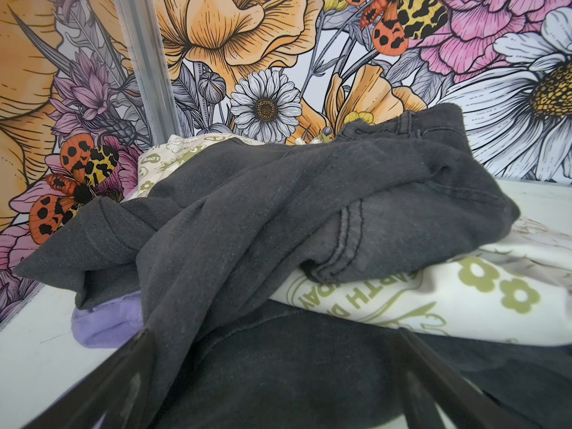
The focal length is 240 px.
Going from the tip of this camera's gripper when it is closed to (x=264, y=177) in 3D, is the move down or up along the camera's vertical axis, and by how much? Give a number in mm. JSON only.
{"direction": "up", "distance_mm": 66}

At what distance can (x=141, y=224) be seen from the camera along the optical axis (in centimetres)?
17.4

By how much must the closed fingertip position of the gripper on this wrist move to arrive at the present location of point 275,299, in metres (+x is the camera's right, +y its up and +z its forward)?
(-0.001, 0.005, 0.036)

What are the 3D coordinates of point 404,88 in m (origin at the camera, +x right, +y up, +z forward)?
(0.184, 0.183, 0.378)

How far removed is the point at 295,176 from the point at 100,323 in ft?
0.652

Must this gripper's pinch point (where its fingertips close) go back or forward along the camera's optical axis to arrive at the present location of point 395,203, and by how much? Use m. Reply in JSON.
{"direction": "forward", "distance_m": 0.019}

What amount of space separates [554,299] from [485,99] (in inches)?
15.33

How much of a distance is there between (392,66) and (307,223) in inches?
14.24

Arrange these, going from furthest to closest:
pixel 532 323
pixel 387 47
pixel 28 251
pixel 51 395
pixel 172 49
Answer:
1. pixel 172 49
2. pixel 387 47
3. pixel 28 251
4. pixel 51 395
5. pixel 532 323

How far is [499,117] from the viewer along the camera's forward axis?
1.266 ft

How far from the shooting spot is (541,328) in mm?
101

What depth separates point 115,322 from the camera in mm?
193

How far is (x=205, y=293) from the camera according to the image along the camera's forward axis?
0.321 feet

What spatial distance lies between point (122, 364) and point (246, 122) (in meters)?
0.424

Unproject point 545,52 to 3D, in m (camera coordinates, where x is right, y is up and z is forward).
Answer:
(0.345, 0.202, 0.332)

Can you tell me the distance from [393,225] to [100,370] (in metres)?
0.115

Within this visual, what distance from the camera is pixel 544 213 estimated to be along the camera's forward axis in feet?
1.133

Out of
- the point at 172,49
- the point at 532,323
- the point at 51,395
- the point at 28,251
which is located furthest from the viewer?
the point at 172,49

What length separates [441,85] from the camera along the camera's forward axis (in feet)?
1.211

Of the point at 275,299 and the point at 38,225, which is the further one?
the point at 38,225

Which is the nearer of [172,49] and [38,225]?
[38,225]

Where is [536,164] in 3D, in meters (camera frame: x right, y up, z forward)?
(0.419, 0.080, 0.424)

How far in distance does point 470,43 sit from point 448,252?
370 mm

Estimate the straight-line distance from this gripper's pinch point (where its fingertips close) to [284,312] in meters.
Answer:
0.036

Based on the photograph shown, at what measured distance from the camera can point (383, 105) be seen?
397 millimetres

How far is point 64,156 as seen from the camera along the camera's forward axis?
0.910 feet

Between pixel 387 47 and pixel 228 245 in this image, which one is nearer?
pixel 228 245
